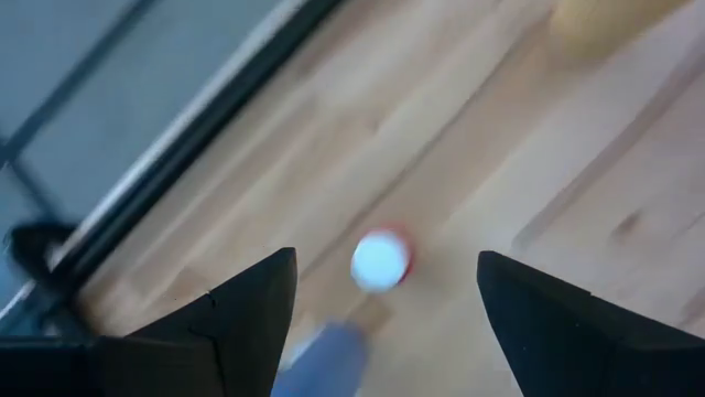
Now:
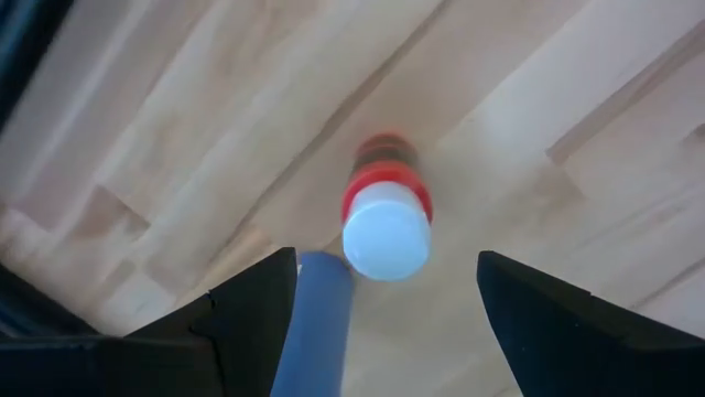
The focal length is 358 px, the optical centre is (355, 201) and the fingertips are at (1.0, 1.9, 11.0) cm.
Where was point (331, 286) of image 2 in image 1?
[347, 345]
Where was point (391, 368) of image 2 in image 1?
out of view
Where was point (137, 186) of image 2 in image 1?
[212, 266]
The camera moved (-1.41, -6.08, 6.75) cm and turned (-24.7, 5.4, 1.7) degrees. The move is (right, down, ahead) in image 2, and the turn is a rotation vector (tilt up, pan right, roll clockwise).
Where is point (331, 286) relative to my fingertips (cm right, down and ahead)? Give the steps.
Match in image 1: (347, 345)
Lens distortion: small
Without the rotation = (347, 345) rotated by (24.7, -5.4, -1.7) degrees = (316, 184)
Parallax in y = 184 - 286 = -102 px
Pixels from centre = 184 - 201 = -17 px
Depth = (focal length × move down - pixels from centre × move ahead) / parallax = (358 × (-6.08) - (-17) × 6.75) / (-102) = (-2176.64 - (-114.75)) / (-102) = -2061.89 / (-102) = 20.2 cm
Right of the camera = (x - centre x) × depth / focal length = (331 - 355) × 20.2 / 358 = -1.4 cm
Down from the camera = (y - centre y) × depth / focal length = (286 - 201) × 20.2 / 358 = 4.8 cm
From the fingertips = (right, down, depth) - fingertips = (-1.4, 4.8, 20.2) - (1.0, 1.9, 11.0) = (-2.4, 2.9, 9.2) cm
Between the fingers? no
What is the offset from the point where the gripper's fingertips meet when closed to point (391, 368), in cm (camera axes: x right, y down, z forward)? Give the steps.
Match in image 1: out of view, so can't triangulate
Depth by eye ≈ 25.1 cm
Right of the camera = (x - centre x) × depth / focal length = (391 - 355) × 25.1 / 358 = 2.5 cm
Down from the camera = (y - centre y) × depth / focal length = (368 - 201) × 25.1 / 358 = 11.7 cm
From the fingertips = (right, down, depth) - fingertips = (2.5, 11.7, 25.1) - (1.0, 1.9, 11.0) = (1.5, 9.8, 14.1) cm
Between the fingers? no
